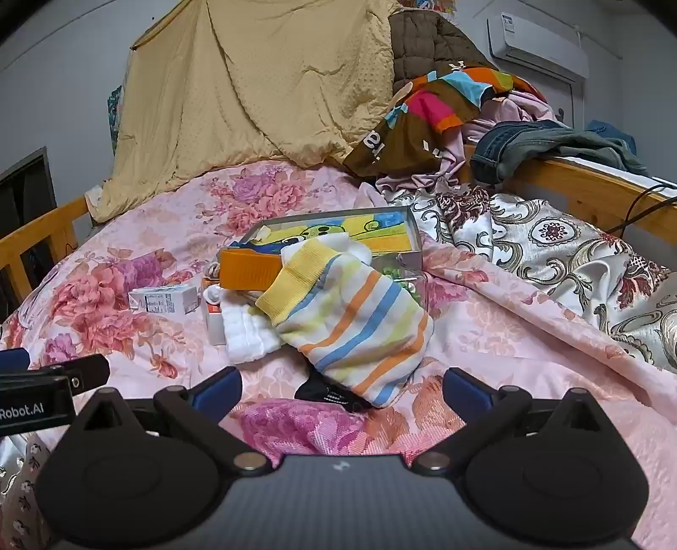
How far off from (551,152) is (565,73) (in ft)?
5.71

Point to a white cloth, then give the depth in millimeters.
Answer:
(248, 334), 323 millimeters

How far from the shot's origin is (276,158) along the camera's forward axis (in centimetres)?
95.6

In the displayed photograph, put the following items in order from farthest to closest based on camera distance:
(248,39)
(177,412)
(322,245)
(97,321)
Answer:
(248,39), (97,321), (322,245), (177,412)

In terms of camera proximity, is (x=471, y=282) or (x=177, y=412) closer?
(x=177, y=412)

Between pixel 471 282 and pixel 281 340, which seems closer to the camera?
pixel 281 340

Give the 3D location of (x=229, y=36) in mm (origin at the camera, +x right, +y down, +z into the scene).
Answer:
(-485, -1099, 937)

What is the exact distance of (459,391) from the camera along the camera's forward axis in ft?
0.35

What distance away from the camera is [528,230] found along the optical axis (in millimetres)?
418

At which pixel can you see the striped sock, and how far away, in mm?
(350,321), 300 mm

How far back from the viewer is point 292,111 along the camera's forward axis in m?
1.03

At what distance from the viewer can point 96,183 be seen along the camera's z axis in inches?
45.48

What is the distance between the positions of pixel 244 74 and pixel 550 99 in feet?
6.11

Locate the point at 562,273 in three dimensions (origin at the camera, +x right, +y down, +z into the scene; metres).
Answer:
(0.300, -0.027, 0.350)

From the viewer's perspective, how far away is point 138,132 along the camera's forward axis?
98.6cm

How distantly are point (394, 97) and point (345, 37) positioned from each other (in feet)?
1.55

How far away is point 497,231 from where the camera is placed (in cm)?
46.1

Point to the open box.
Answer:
[412, 228]

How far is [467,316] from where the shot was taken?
0.34m

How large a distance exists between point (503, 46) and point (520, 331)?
1750 millimetres
